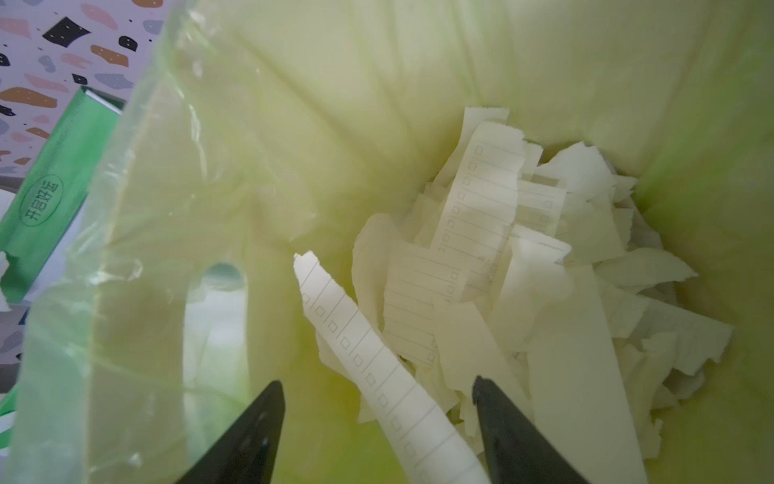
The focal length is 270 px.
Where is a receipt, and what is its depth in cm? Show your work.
Position in the image: (425, 274)
Edges: (407, 359), (432, 251)
Apparent size = sqrt((432 - 407)^2 + (359 - 251)^2) = 111 px
True size ≈ 7.8 cm
Distance = focal length * true size / apparent size = 270 * 7.8 / 111 = 19.0 cm
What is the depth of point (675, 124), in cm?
13.5
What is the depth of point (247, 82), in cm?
9.3
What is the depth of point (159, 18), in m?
0.374
